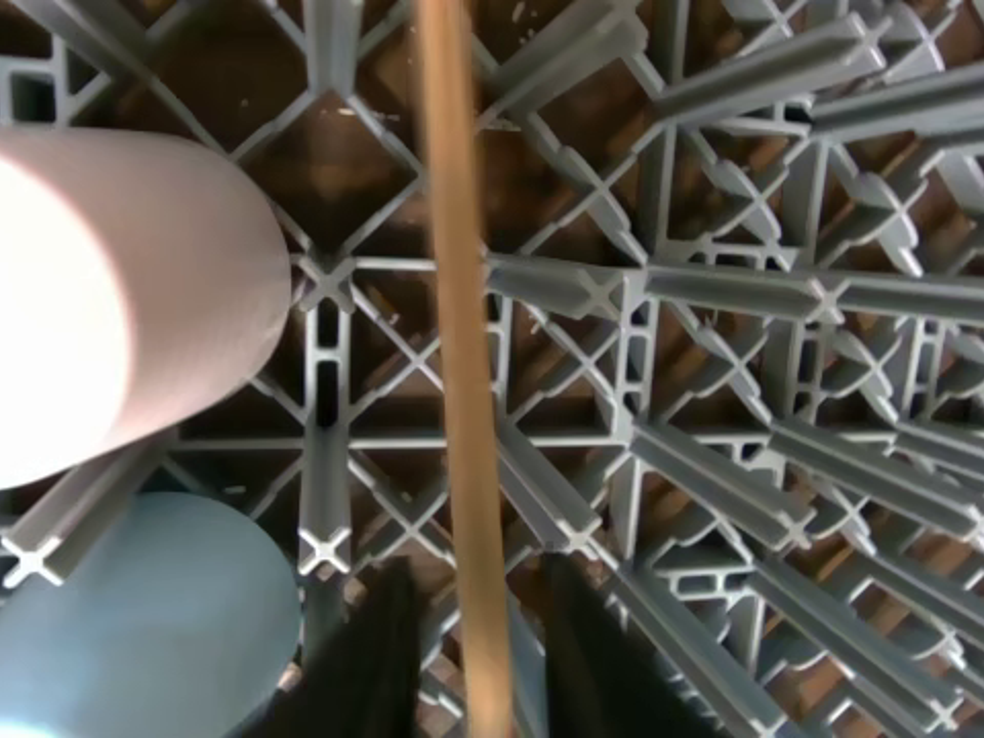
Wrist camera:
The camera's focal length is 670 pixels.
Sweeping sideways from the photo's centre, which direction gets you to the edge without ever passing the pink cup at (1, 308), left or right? right
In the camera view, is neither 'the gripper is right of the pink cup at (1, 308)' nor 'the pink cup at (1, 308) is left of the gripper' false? yes
